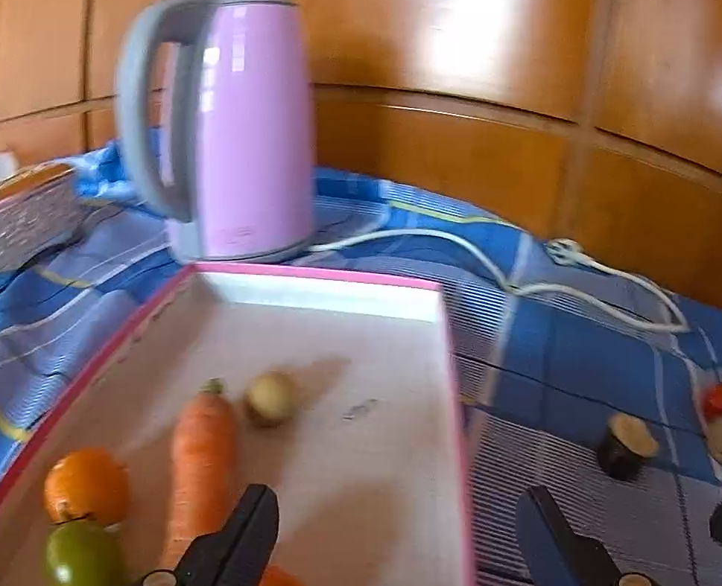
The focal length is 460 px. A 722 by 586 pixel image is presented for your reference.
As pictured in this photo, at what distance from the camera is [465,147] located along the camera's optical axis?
50.6 centimetres

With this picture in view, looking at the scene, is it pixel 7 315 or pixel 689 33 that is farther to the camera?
pixel 689 33

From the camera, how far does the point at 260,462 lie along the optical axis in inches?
7.82

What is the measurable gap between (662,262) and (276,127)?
452mm

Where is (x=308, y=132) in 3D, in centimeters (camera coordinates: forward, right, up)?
(39.4, -4.9, 14.6)

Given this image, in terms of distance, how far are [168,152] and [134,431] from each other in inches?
9.18

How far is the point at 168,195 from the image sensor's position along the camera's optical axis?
13.17 inches

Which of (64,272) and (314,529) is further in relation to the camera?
(64,272)

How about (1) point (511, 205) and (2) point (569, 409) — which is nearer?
(2) point (569, 409)

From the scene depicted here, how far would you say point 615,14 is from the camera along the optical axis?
1.250 ft

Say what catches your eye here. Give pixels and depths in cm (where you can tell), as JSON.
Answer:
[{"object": "pink kettle", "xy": [244, 128], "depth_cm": 34.6}, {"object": "green round fruit", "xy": [83, 564], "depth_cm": 11.3}, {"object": "carrot", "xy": [203, 470], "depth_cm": 16.3}, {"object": "tissue box", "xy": [5, 217]}, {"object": "pink-rimmed tray", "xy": [463, 448]}]

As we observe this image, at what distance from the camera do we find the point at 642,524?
178 mm

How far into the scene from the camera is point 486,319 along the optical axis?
1.111 feet

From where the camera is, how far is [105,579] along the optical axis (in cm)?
11.6

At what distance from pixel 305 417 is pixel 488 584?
124mm

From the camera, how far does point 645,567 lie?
0.152 meters

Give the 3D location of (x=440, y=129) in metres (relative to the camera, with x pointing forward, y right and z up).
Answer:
(0.507, 0.089, 0.194)

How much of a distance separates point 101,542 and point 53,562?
2.1cm
